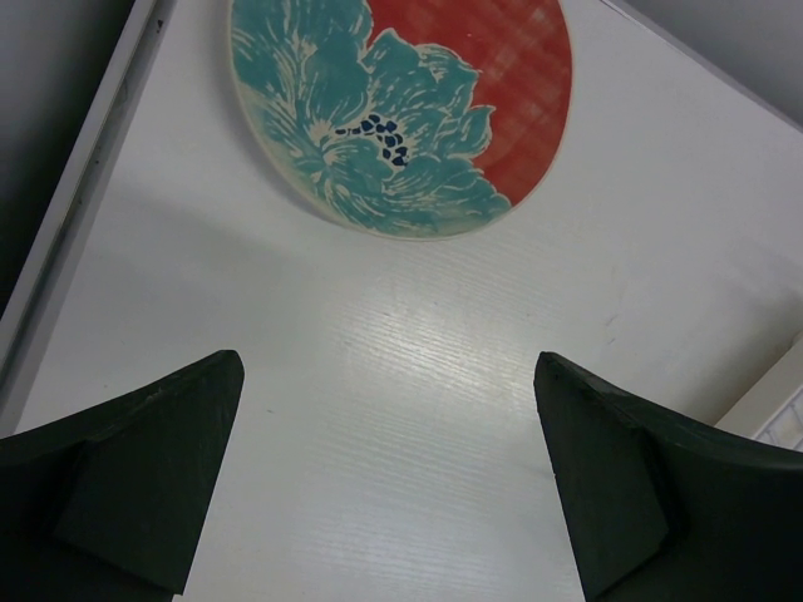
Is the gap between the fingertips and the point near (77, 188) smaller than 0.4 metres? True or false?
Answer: True
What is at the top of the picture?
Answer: It is a round plate with a flower design, partly cut off by the edge.
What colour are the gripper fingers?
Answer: Black.
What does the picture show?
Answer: A gripper's two dark fingers are over a white tabletop with a floral plate at the top and part of a white object at the right edge.
